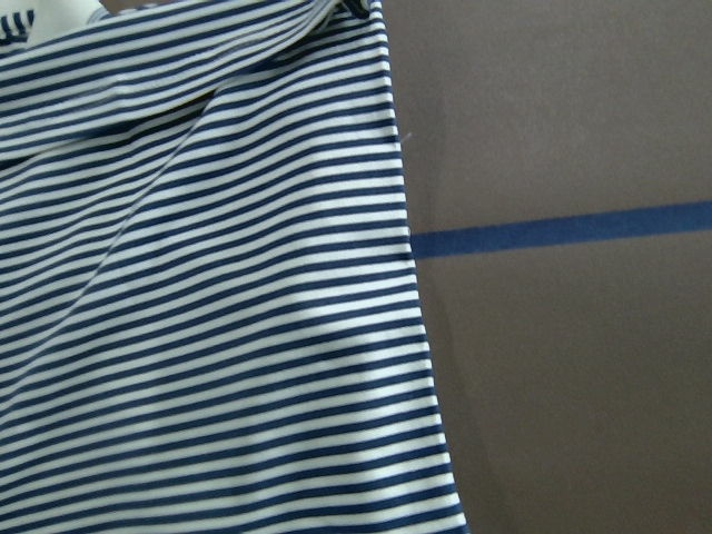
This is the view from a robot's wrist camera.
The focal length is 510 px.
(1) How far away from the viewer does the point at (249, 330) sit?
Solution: Looks like 19.6 cm.
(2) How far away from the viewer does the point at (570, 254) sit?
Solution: Looks like 18.2 cm.
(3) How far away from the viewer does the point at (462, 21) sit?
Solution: Looks like 20.6 cm.
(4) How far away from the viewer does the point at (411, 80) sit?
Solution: Looks like 20.7 cm.
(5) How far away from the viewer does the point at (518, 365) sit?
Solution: Looks like 18.0 cm.
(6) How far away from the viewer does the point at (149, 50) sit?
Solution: Looks like 22.6 cm.
